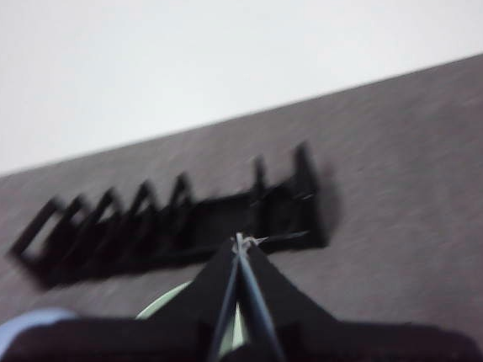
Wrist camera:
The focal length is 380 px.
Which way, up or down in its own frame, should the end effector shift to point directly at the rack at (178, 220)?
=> Move the gripper down.
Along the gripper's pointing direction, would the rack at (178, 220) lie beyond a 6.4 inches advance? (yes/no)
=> yes
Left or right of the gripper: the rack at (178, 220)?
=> Left, that's it.
